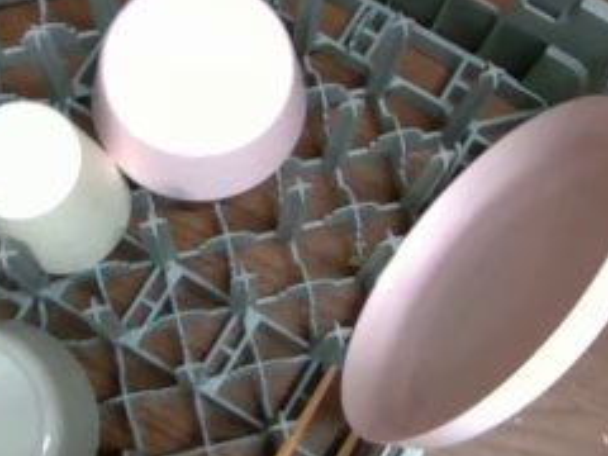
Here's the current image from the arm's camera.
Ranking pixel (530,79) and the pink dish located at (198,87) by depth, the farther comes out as pixel (530,79).
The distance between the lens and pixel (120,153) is 435 millimeters.
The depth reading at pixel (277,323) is 469 millimeters.
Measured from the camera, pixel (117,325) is 450 millimeters away.
